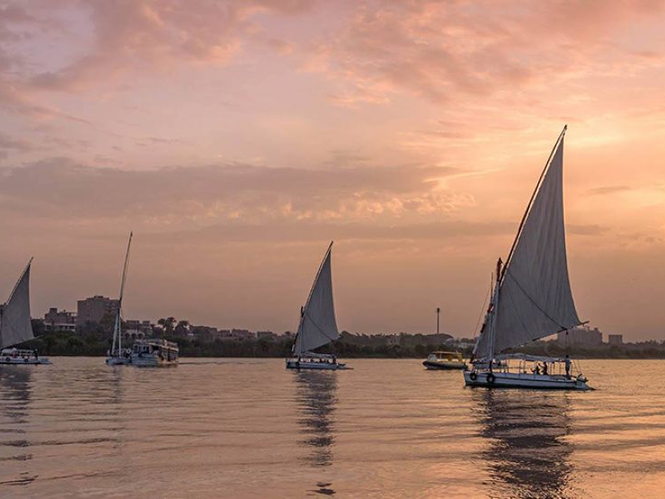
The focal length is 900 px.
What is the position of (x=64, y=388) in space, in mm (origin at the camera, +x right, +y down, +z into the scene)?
(-22030, 11441, 73474)

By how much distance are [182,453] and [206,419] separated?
14141 mm

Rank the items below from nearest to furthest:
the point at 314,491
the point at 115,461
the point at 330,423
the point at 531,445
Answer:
the point at 314,491 < the point at 115,461 < the point at 531,445 < the point at 330,423

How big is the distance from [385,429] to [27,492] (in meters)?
20.9

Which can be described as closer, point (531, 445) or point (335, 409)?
point (531, 445)

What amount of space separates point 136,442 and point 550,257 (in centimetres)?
4393

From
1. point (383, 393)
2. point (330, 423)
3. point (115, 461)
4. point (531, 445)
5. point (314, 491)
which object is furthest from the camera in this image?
point (383, 393)

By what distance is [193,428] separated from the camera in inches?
1655

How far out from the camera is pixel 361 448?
35.1 m

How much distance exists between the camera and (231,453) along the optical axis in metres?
33.2

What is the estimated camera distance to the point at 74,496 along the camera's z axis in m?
24.5

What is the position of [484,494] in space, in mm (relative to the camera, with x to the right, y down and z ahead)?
(4374, 7045, 25736)

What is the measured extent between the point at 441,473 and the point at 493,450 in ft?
22.7

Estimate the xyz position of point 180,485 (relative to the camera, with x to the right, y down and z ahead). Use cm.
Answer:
(-451, 697, 2648)

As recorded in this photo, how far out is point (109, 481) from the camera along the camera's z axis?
87.9 ft

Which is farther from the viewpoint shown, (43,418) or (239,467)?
(43,418)

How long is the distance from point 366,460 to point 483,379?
48.7m

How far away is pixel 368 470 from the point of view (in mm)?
29427

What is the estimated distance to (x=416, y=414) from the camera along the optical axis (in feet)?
172

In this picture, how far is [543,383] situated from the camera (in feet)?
252

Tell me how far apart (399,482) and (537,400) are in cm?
4150

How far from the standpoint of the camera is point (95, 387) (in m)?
76.1
